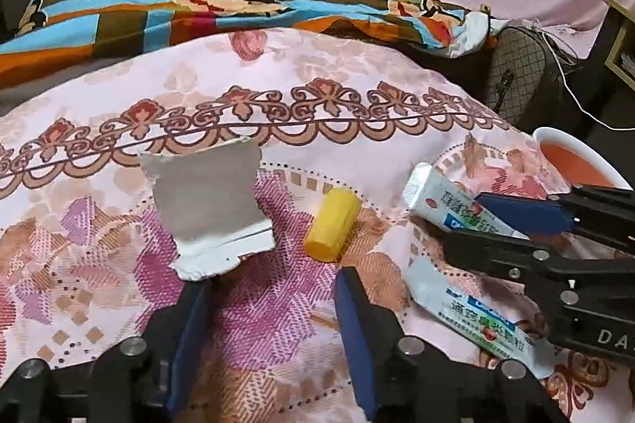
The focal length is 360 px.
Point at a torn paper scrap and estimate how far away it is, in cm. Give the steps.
Location: (207, 216)
Edges: (198, 150), (219, 275)
Apparent size = √((219 − 198)² + (275 − 150)²) = 127 px
Physical size ≈ 4.1 cm
Depth = focal length × physical size / apparent size = 360 × 4.1 / 127 = 11.6 cm
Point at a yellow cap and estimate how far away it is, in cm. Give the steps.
Location: (332, 221)
Edges: (316, 217), (348, 233)
Apparent size = √((348 − 316)² + (233 − 217)²) = 36 px
Physical size ≈ 1.4 cm
Depth = focal length × physical size / apparent size = 360 × 1.4 / 36 = 14.0 cm
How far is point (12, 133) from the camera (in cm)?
16.5
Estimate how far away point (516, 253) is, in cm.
11.7
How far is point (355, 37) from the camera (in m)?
0.604
